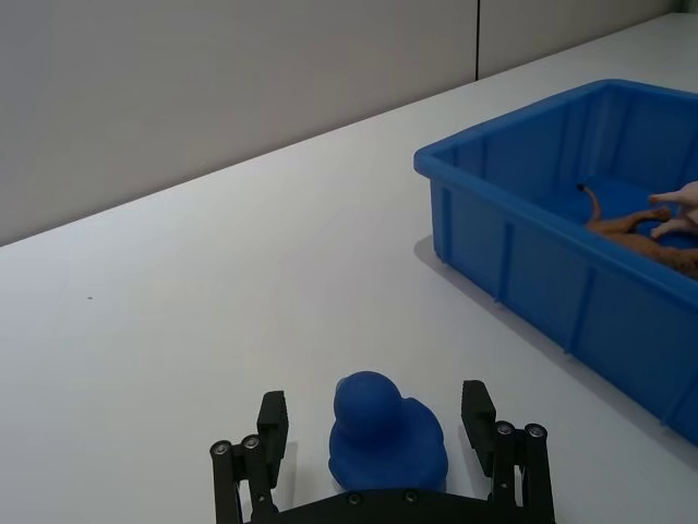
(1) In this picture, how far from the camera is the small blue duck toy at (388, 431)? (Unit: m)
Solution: 0.152
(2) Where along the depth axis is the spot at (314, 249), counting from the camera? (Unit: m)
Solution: 0.304
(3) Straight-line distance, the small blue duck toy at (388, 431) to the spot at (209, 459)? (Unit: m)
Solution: 0.087
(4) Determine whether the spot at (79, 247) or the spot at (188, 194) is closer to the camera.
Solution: spot at (79, 247)
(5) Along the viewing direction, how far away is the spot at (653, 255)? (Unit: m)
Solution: 0.204
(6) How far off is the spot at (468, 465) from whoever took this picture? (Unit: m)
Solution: 0.173
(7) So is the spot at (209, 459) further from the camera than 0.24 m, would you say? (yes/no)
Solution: no
